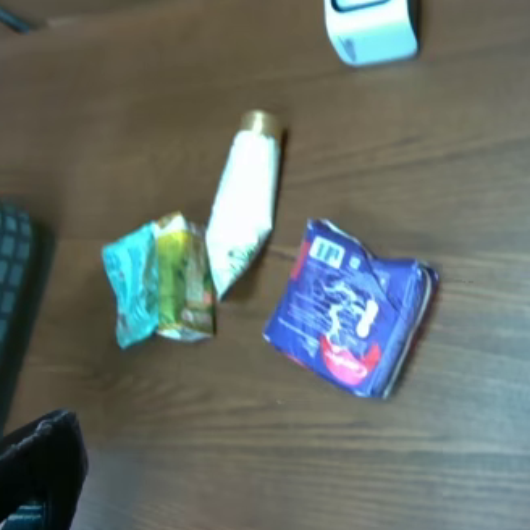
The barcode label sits 384 mm from the gripper's fingertips.
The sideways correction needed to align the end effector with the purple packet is 7 mm right.
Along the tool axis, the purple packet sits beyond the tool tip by 309 mm.
